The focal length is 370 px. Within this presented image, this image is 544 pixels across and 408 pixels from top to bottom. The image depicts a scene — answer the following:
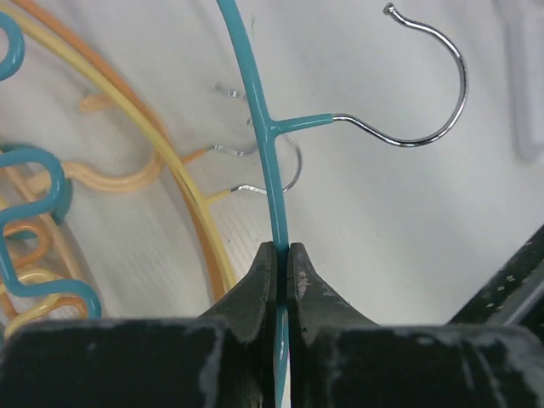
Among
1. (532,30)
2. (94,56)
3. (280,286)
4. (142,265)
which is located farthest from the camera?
(532,30)

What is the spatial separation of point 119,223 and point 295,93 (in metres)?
0.17

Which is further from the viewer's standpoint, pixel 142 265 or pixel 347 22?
pixel 347 22

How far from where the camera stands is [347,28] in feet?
1.06

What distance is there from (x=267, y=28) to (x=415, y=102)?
0.15m

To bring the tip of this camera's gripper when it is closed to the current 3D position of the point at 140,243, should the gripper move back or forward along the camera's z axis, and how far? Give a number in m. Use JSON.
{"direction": "forward", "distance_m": 0.100}

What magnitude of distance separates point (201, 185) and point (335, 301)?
0.20 meters

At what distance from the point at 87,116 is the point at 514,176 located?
1.313ft

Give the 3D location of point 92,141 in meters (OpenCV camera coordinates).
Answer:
(-0.118, -0.041, 0.247)

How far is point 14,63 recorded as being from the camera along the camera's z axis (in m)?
0.23

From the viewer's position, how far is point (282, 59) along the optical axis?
29.9 cm

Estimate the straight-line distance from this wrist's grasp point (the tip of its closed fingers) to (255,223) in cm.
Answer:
12.9

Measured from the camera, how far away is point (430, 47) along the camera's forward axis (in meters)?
0.35

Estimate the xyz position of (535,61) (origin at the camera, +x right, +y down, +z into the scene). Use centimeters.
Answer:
(28.3, -15.3, 37.6)

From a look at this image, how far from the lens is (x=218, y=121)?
0.28m

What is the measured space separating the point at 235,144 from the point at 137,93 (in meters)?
0.08

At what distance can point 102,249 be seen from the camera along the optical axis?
24.1cm

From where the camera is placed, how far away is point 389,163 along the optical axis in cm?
32.2

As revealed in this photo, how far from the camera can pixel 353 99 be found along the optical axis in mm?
317

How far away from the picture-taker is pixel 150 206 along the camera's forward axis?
25.4cm

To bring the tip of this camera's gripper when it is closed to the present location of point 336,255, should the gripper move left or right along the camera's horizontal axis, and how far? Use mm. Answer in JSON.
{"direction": "right", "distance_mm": 47}

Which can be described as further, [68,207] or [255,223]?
[255,223]

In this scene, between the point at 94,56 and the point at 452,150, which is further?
the point at 452,150

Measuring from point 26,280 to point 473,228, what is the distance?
1.182 feet

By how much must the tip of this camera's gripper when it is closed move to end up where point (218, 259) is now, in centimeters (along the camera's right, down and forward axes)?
(-4.2, 1.9, 10.6)

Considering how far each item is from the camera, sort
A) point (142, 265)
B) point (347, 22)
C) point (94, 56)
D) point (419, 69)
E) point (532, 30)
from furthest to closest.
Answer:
point (532, 30) > point (419, 69) > point (347, 22) > point (142, 265) > point (94, 56)

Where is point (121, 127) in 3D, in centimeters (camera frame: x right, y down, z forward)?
(-10.2, -5.1, 25.3)
